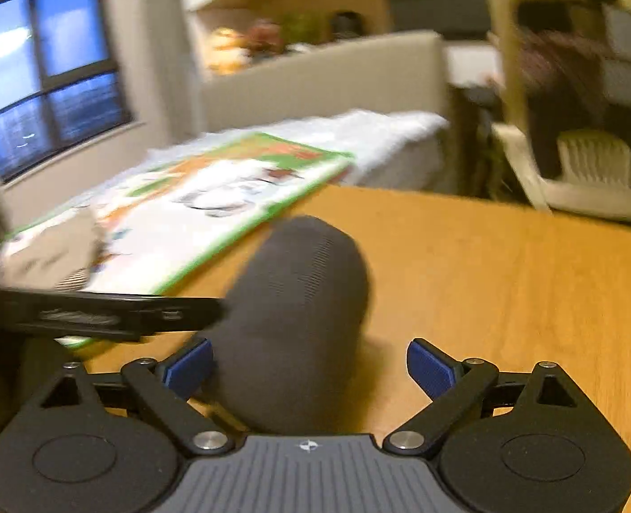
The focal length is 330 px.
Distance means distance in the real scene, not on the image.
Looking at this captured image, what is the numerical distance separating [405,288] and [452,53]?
1180mm

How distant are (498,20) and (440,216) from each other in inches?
18.87

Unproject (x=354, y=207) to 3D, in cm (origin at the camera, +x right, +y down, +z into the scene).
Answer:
(5.4, -6.8, 46.0)

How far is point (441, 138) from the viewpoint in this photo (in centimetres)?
113.0

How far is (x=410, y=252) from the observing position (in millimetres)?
339

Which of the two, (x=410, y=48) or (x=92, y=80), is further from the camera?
(x=92, y=80)

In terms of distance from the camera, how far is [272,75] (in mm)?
1425

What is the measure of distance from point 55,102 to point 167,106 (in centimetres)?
96.1

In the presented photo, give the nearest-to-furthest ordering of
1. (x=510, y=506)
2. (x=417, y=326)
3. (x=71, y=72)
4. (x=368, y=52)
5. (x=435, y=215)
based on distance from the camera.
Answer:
(x=510, y=506) < (x=417, y=326) < (x=435, y=215) < (x=368, y=52) < (x=71, y=72)

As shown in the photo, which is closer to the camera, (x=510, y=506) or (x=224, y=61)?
(x=510, y=506)

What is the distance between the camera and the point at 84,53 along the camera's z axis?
169.0 centimetres

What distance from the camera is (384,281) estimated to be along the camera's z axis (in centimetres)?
30.4

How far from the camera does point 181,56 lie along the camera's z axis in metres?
2.067

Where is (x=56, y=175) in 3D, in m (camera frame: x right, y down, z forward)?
(-1.860, -0.584, 1.785)

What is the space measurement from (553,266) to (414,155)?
0.725 m

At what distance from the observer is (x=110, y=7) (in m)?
1.646

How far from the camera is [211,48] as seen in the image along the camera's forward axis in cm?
168.7

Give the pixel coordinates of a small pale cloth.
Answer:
[54, 251]
